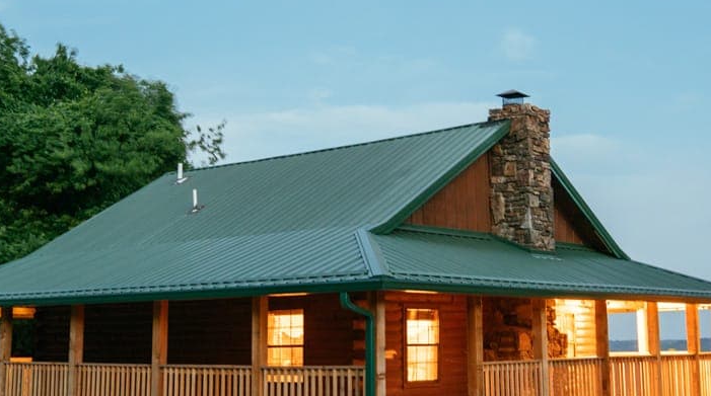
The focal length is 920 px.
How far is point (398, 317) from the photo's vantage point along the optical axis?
48.5ft

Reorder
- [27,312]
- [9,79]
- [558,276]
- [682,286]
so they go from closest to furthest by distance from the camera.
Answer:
[558,276]
[682,286]
[27,312]
[9,79]

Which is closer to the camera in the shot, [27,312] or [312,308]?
[312,308]

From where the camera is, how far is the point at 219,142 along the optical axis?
121 feet

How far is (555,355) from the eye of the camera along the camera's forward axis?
1695 centimetres

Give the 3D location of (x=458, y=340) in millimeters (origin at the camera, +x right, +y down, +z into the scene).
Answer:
(1832, 2530, 16062)

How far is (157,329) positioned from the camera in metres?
13.4

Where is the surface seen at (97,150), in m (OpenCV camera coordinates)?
(-7.40, -1.36, 26.69)

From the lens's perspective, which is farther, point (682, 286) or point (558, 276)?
point (682, 286)

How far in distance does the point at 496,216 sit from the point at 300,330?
4.21 metres

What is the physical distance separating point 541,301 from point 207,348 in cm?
646

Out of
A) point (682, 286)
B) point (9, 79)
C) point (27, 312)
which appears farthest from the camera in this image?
point (9, 79)

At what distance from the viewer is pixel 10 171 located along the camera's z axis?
26134 millimetres

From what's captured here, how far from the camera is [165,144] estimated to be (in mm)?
28295

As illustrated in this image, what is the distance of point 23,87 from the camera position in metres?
28.5

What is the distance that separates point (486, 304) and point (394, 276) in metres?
5.94

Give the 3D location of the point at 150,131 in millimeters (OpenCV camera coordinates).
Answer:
(-6320, -2056, 28659)

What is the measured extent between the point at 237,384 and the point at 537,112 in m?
7.80

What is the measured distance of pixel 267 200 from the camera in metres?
17.7

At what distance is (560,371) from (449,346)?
8.18ft

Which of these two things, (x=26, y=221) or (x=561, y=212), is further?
(x=26, y=221)

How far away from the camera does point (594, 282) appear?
1442 cm

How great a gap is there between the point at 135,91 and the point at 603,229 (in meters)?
17.2
